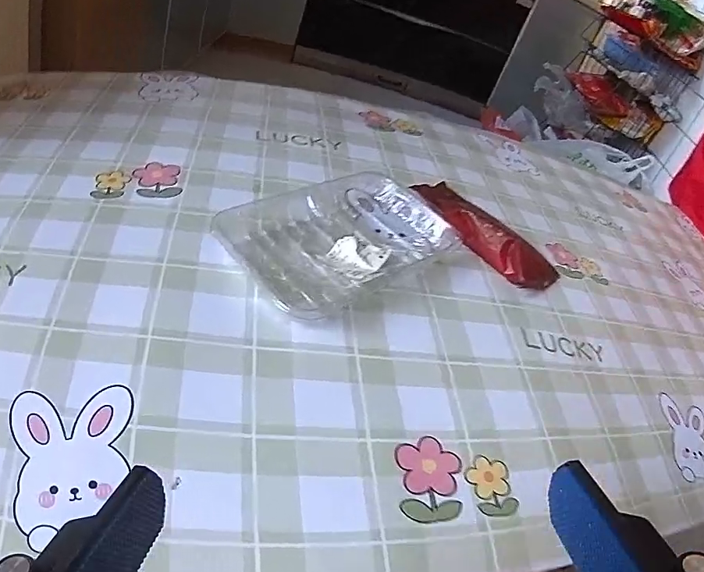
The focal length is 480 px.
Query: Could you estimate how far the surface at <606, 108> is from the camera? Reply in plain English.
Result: 145.5 centimeters.
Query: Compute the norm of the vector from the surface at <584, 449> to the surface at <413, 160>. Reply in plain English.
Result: Looks like 35.9 centimeters.
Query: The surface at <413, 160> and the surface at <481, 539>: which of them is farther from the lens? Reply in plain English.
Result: I think the surface at <413, 160>.
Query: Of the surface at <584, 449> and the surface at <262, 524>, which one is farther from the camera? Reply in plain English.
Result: The surface at <584, 449> is more distant.
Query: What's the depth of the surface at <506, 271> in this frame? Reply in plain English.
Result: Around 41.2 centimeters.
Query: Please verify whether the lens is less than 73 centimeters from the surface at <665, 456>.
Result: yes
